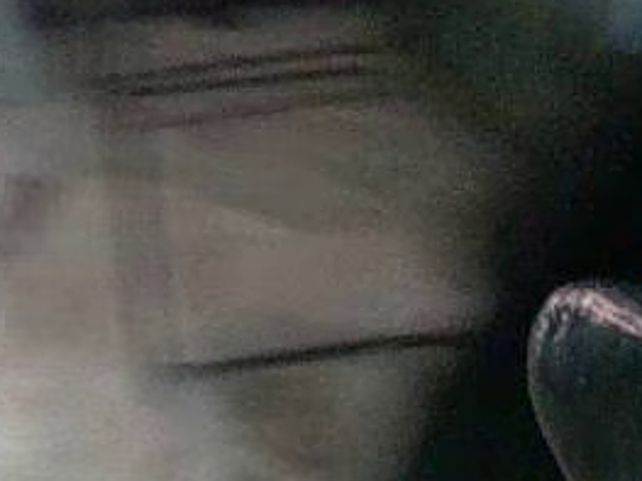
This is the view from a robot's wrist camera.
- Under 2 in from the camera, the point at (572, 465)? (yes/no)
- no
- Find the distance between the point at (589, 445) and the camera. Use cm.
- 10 cm
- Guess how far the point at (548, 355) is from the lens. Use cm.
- 10 cm
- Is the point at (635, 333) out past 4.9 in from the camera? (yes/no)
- no
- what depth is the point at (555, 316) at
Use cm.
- 10 cm
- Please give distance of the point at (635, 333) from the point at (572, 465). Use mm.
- 17 mm
